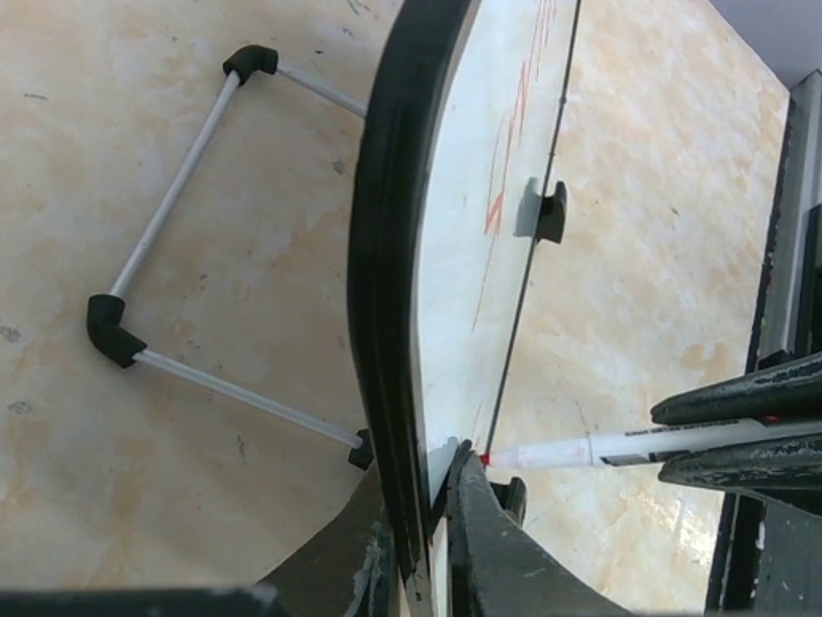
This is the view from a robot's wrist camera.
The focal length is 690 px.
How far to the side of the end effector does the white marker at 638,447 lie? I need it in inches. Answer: 2.3 in right
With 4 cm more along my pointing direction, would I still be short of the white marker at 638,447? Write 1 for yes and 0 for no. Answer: 0
